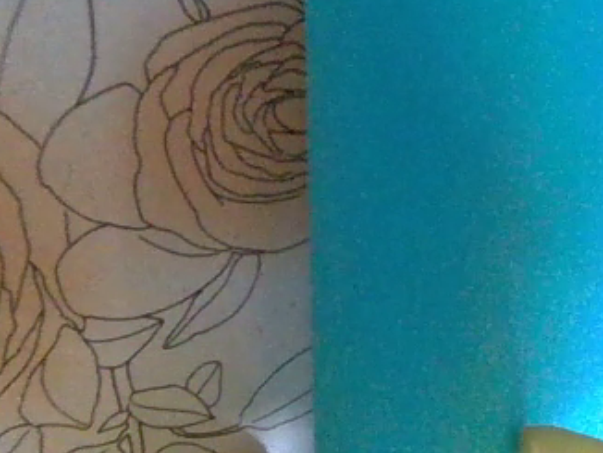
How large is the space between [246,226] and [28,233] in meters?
0.02

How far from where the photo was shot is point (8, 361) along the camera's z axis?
0.249ft

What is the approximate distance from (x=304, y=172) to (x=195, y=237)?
13mm

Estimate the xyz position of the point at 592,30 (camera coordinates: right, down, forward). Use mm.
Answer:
(33, -22, 77)

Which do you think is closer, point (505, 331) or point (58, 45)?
point (58, 45)

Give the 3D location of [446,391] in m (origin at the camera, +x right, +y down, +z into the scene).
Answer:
(0.018, 0.021, 0.090)

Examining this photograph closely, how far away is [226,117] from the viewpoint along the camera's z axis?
0.07 m

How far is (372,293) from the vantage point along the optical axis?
82mm

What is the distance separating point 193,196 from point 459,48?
31mm

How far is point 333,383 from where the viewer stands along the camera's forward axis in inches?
3.38

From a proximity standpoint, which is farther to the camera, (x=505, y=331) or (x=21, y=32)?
(x=505, y=331)

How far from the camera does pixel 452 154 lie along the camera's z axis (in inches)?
3.08

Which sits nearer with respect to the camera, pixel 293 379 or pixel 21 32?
pixel 21 32

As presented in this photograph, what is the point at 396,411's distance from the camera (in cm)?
8.9

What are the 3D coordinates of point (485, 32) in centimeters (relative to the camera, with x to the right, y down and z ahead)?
(1.9, -2.0, 7.4)

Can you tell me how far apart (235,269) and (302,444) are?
27 mm

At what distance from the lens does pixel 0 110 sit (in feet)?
0.22

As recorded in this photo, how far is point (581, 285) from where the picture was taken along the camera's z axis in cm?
9.1

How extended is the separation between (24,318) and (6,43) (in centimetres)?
2.7

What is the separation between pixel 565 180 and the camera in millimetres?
84
